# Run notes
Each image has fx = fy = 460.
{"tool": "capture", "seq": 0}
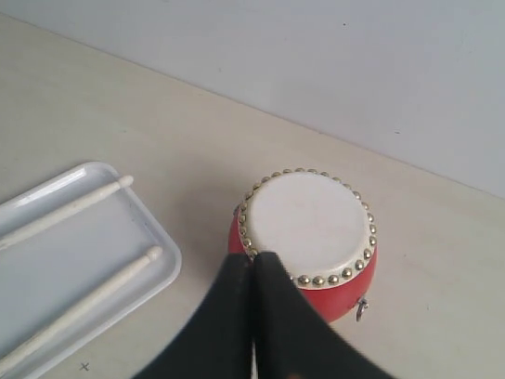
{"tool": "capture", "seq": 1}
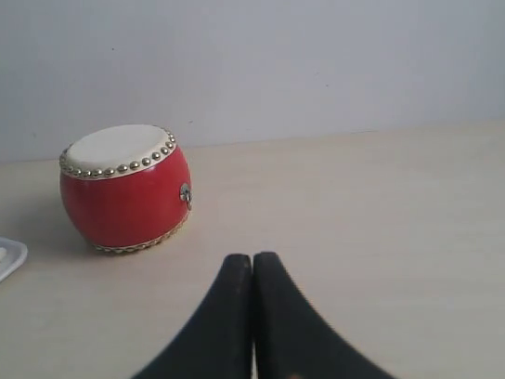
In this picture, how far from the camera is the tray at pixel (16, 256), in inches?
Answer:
19.8
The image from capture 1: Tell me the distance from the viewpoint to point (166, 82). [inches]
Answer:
26.8
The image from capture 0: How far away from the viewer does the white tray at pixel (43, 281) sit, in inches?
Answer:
18.7
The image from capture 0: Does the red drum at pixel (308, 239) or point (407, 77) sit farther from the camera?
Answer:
point (407, 77)
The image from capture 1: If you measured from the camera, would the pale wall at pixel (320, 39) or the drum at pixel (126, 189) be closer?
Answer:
drum
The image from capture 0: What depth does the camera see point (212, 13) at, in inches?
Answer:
22.6
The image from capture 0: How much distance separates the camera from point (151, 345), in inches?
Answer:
17.5
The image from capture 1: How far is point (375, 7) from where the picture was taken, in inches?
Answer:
24.2
